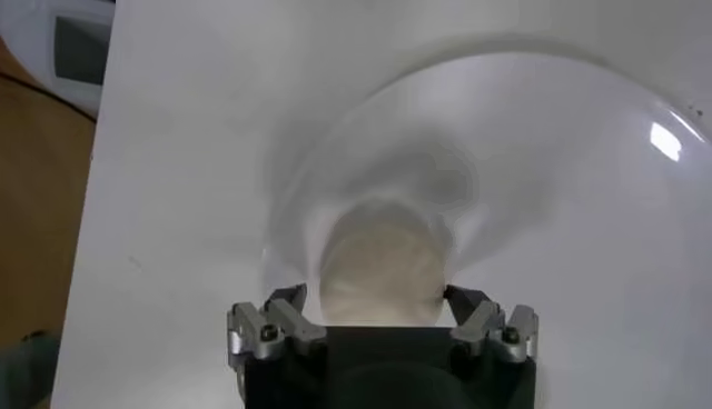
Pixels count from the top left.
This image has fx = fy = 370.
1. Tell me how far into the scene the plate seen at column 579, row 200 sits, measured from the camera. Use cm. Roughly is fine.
24
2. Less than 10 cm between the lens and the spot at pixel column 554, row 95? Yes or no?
no
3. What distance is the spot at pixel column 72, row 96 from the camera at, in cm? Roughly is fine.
78
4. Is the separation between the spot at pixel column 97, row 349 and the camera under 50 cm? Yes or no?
yes
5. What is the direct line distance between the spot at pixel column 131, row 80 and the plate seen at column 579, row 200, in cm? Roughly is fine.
31
